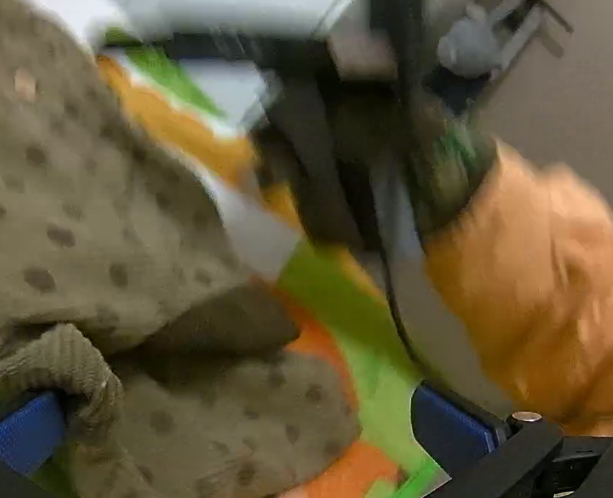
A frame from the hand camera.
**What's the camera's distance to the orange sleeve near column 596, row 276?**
28.9 centimeters

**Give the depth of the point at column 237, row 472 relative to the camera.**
19.3 centimeters

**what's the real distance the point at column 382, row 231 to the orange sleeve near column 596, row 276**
13.9 centimeters

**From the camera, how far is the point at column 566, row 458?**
8.5 centimeters

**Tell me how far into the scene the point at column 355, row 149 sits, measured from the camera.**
25.3 centimeters

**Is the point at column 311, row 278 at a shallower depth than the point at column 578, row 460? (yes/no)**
no

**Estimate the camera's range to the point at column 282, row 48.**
24.1 centimeters

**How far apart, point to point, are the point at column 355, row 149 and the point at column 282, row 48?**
5.9 centimeters

